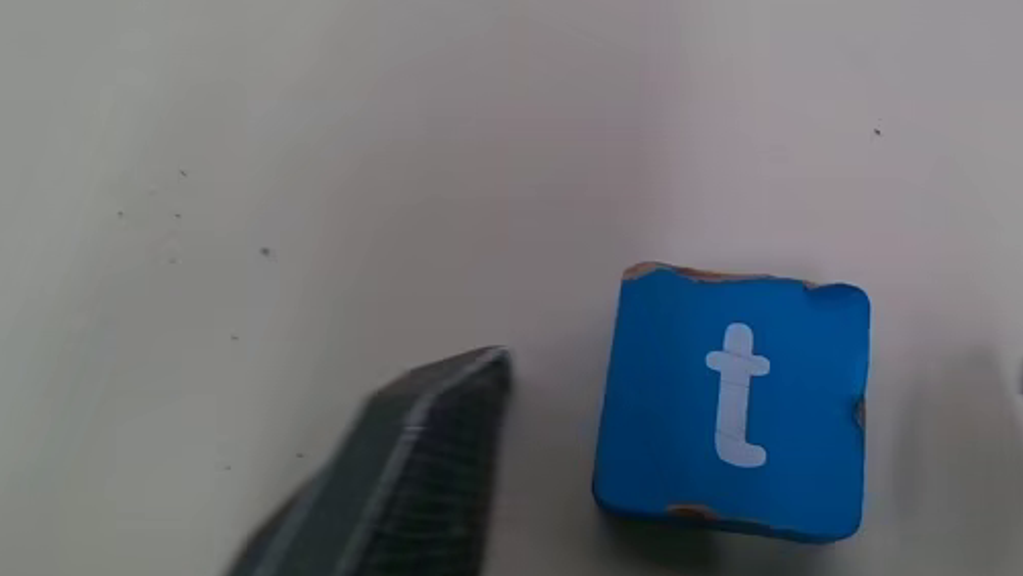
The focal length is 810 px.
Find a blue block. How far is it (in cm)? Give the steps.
Position in the image: (732, 429)
Opposite edges: (607, 389), (863, 416)
Size in pixels = √((863 − 607)² + (416 − 389)²) = 257 px
Actual size ≈ 3.1 cm
Distance = focal length × actual size ÷ size in pixels = 810 × 3.1 ÷ 257 = 9.8 cm
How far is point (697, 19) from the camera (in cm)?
13.1
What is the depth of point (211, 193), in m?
0.119
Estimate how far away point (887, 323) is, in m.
0.111
